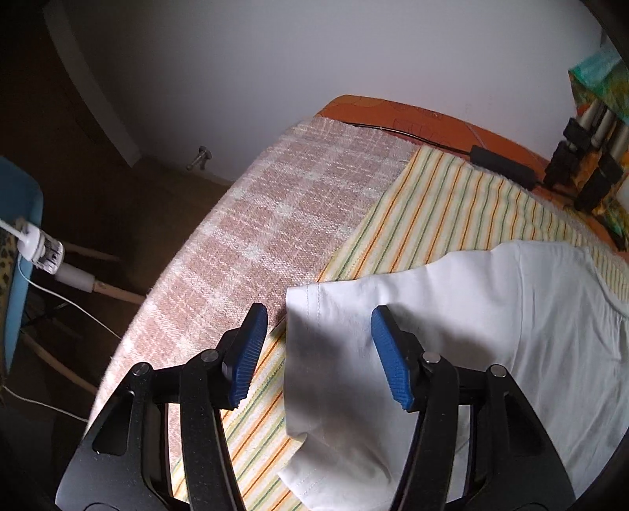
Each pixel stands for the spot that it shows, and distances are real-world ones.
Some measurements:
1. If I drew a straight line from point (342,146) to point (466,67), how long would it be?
approx. 162mm
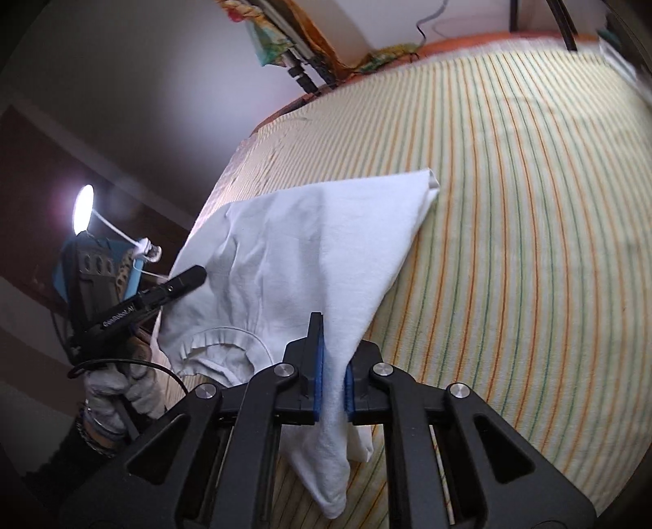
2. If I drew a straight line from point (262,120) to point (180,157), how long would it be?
approx. 545mm
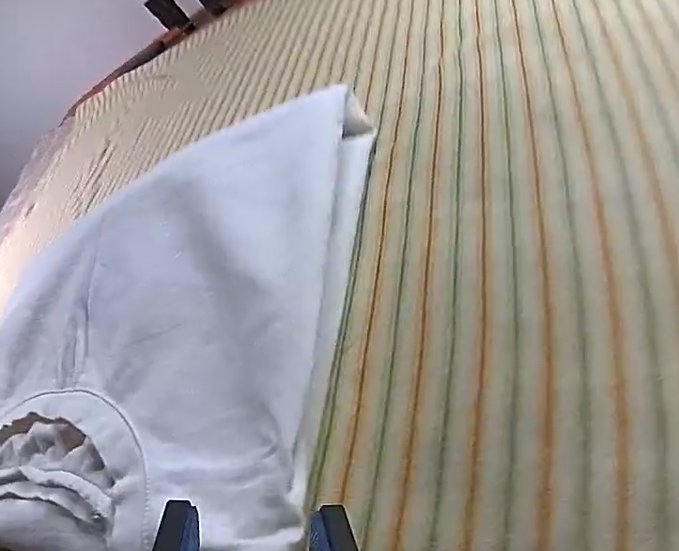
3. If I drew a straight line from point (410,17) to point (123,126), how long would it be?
approx. 265mm
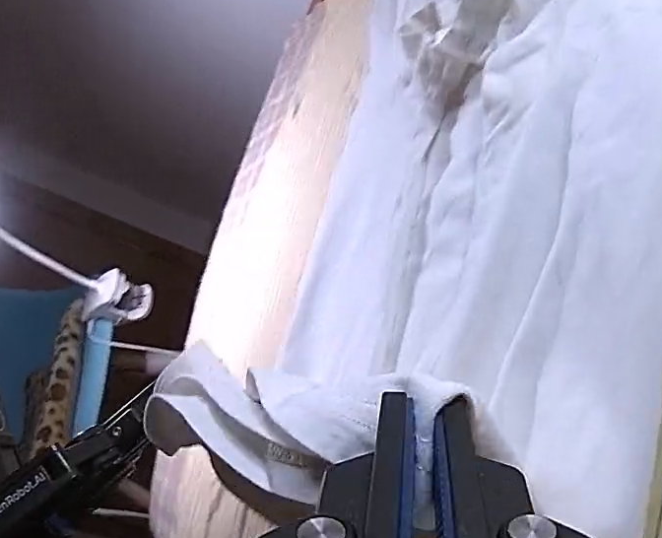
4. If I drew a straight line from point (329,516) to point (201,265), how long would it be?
approx. 1867mm
